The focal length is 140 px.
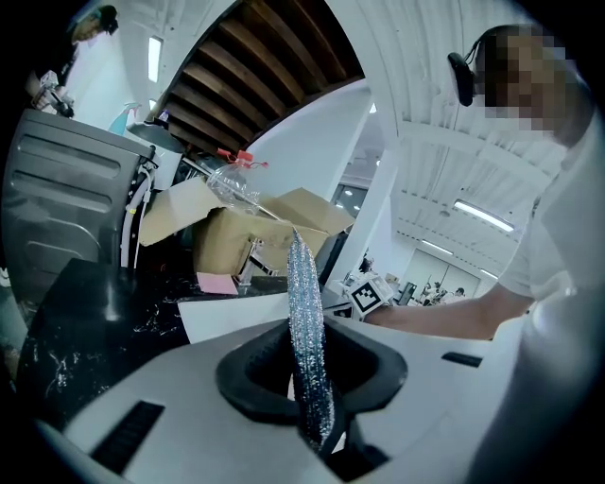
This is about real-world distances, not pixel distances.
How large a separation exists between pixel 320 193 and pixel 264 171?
913 millimetres

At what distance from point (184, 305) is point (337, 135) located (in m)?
1.495

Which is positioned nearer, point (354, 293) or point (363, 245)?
point (354, 293)

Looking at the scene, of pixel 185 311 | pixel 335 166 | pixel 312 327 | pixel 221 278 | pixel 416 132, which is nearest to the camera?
pixel 312 327

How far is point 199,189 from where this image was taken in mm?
441

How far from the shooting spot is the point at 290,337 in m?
0.083

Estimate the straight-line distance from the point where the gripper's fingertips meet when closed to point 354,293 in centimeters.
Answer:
23.9

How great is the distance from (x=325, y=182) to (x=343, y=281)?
3.078ft

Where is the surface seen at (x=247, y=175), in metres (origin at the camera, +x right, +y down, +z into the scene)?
(-0.243, -0.292, 0.543)

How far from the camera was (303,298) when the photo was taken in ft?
0.300

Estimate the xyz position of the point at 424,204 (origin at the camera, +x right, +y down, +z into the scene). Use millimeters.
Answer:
(2768, -922, 2660)

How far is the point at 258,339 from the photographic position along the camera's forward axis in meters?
0.066

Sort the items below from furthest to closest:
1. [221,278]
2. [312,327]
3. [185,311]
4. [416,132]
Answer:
[416,132] > [221,278] > [185,311] > [312,327]

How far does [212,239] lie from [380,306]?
1.680 ft

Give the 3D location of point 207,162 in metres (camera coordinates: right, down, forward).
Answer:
(-0.889, -0.754, 1.048)

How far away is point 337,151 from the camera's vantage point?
105.2cm

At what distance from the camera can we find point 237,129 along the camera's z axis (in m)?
1.427

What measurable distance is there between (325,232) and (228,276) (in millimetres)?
553

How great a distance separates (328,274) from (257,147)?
2.060 m

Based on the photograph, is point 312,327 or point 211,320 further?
point 211,320

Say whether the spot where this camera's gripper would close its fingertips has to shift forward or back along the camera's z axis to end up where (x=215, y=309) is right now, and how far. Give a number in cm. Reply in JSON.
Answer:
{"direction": "forward", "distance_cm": 18.7}

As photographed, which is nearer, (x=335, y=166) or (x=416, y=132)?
(x=335, y=166)

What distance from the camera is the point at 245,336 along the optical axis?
0.069 metres

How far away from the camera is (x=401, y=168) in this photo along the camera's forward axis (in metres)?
2.139

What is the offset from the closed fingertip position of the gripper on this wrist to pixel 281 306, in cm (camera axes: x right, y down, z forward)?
(-8.8, 15.8, 34.7)

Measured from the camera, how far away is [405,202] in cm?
309.1

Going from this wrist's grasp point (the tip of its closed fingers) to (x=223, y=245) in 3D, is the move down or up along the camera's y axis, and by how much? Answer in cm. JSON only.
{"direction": "up", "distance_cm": 5.1}
